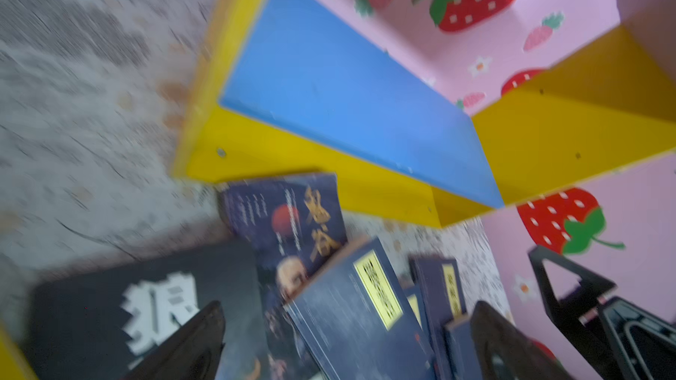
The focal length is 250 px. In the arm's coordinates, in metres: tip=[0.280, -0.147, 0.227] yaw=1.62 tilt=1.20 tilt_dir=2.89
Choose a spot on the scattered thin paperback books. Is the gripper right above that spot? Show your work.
Scattered thin paperback books: at (350, 316)
Where the gripper would land: (205, 348)
Gap right in the image ≈ 0.142 m
Gap up in the image ≈ 0.031 m
Image right, in the arm's axes = (cos(yaw), sin(yaw)) = (cos(1.62), sin(1.62)) = (-0.049, 0.999)
Image up, in the arm's axes = (-sin(yaw), cos(yaw)) = (-0.999, -0.049)
Move = gap right × image right + gap up × image up = 0.142 × (-0.049, 0.999) + 0.031 × (-0.999, -0.049) = (-0.038, 0.140) m
Target = tip + move = (0.280, -0.147) + (-0.038, 0.140) = (0.242, -0.007) m
Distance to move = √((-0.038)² + 0.140²) = 0.145 m
Lined up (within 0.02 m)? 0.145 ≥ 0.02, so no
